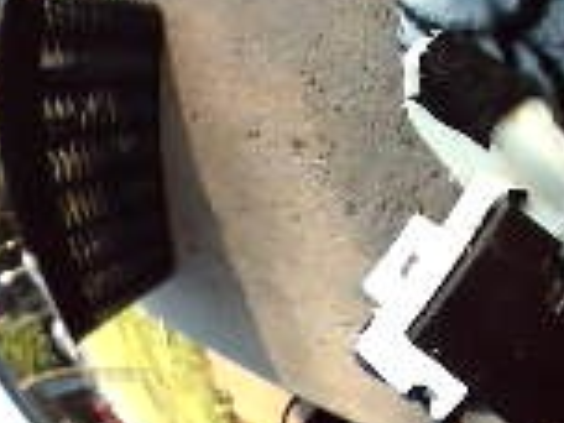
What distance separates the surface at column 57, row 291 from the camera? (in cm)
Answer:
Roughly 20.8 centimetres.
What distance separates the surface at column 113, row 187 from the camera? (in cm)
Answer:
The surface at column 113, row 187 sits about 24.3 centimetres away.
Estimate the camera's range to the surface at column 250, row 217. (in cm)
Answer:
About 23.0 centimetres from the camera.
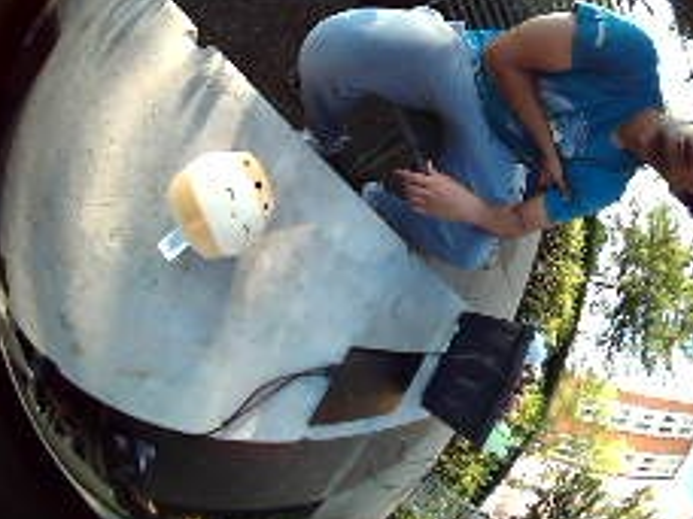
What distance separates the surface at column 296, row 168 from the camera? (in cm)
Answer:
Roughly 35.8 centimetres.
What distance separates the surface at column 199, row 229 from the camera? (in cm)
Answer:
The surface at column 199, row 229 sits about 23.2 centimetres away.
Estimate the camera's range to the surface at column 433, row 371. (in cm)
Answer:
About 84.7 centimetres from the camera.
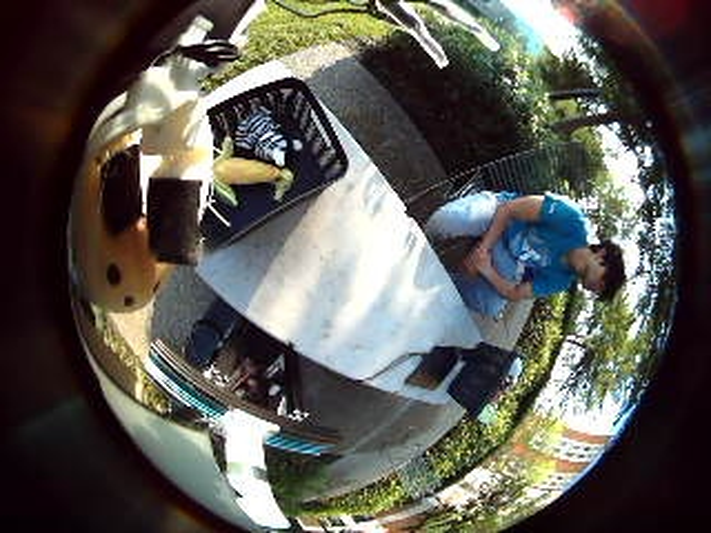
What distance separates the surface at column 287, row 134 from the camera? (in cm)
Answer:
Roughly 38.6 centimetres.
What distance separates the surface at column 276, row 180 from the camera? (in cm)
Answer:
The surface at column 276, row 180 sits about 37.4 centimetres away.
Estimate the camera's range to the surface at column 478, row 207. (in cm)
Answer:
About 62.8 centimetres from the camera.
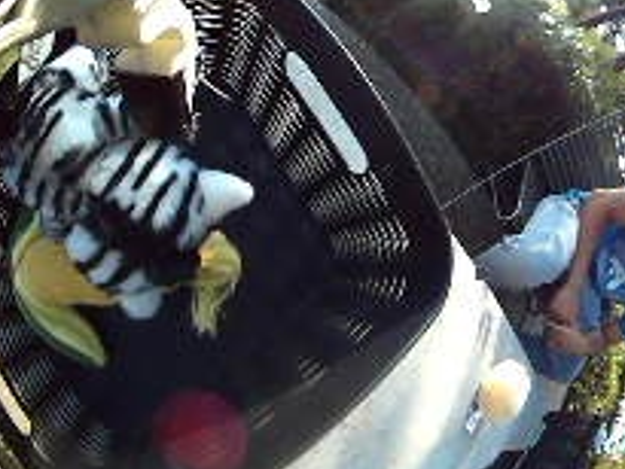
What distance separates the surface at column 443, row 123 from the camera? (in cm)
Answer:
Roughly 116.2 centimetres.
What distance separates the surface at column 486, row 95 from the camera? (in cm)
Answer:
The surface at column 486, row 95 sits about 88.3 centimetres away.
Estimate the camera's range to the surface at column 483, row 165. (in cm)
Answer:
About 116.3 centimetres from the camera.
